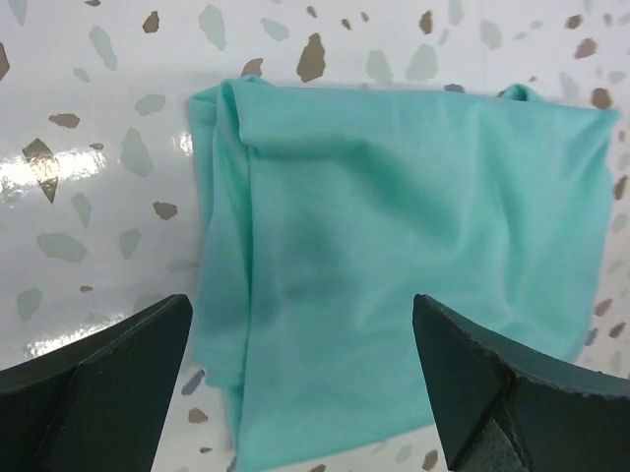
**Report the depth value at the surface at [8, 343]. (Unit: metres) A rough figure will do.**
About 0.17m from the camera.

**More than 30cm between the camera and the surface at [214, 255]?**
No

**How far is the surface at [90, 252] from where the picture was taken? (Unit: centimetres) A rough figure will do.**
Somewhere near 18cm.

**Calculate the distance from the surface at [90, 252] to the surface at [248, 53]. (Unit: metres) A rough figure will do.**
Approximately 0.12m.

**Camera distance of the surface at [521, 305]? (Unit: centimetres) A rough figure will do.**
Approximately 25cm.

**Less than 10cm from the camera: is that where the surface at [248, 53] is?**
No

